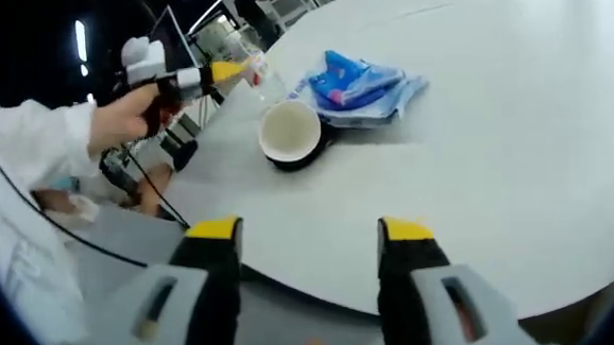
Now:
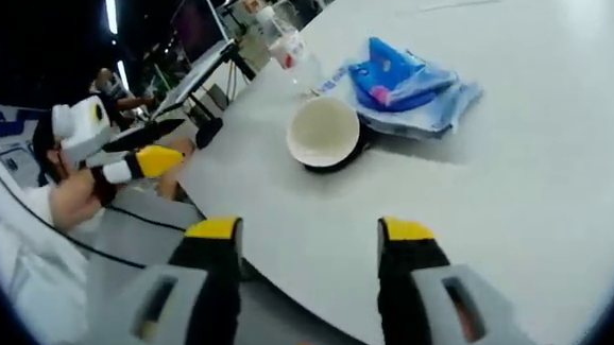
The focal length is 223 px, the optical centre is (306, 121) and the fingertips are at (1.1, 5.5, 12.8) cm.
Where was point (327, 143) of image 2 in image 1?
[294, 141]
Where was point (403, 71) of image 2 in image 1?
[355, 75]
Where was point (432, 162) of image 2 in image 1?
[386, 147]
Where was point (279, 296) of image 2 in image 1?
[274, 287]
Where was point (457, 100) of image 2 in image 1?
[402, 91]
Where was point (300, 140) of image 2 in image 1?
[270, 141]
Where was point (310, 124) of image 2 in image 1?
[278, 126]
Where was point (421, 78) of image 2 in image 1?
[369, 77]
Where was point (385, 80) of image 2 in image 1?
[340, 85]
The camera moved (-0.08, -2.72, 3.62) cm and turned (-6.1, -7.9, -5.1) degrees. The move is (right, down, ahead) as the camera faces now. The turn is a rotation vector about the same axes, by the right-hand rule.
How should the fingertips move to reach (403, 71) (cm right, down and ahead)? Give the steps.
Match in image 1: (355, 75)
Lens distortion: too large to triangulate
Estimated depth: about 24.5 cm
Right of the camera: about 11.6 cm
Down from the camera: about -6.0 cm
Offset = (right, down, depth) - fingertips = (11.6, -6.0, 24.5) - (1.1, 5.5, 12.8) = (10.5, -11.5, 11.7) cm
Between the fingers? no
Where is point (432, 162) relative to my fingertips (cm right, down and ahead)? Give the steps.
Match in image 1: (386, 147)
Lens distortion: too large to triangulate
Estimated depth: about 18.5 cm
Right of the camera: about 12.0 cm
Down from the camera: about 3.9 cm
Offset = (right, down, depth) - fingertips = (12.0, 3.9, 18.5) - (1.1, 5.5, 12.8) = (10.9, -1.6, 5.7) cm
Between the fingers? no
